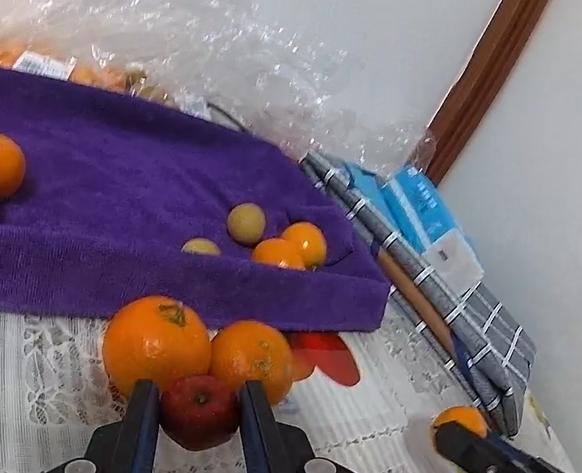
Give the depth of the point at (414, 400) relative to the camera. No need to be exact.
It's about 27 centimeters away.
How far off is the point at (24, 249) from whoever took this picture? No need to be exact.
Maybe 13 centimeters.
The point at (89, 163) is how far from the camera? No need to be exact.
It's about 26 centimeters away.
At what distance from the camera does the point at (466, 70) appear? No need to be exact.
It's roughly 69 centimeters from the lens.
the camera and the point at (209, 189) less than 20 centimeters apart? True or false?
false
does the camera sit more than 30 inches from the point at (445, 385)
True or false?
false
